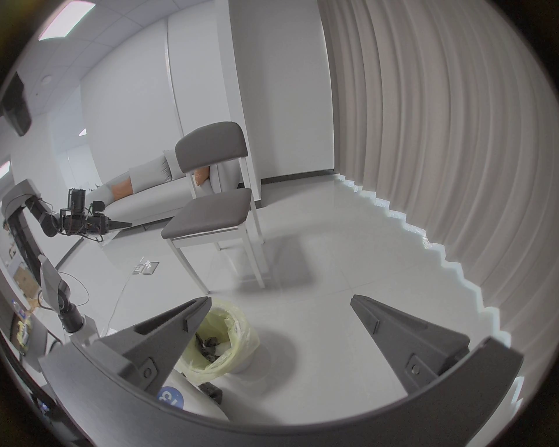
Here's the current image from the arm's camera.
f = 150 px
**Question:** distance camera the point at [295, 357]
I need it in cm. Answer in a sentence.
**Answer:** The depth is 46.4 centimetres.

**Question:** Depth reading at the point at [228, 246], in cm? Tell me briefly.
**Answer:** 109.5 centimetres, roughly.

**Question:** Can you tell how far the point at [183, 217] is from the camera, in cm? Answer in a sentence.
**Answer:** I'd estimate 58.8 centimetres.

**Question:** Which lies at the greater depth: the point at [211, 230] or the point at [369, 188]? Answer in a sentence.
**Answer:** The point at [369, 188] is further.

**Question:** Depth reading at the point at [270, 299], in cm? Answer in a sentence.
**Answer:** It's roughly 70.1 centimetres from the lens.

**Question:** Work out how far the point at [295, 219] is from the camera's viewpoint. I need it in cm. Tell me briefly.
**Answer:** Estimated at 127.7 centimetres.

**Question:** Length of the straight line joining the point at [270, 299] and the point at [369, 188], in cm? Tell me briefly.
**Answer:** 143.1 centimetres

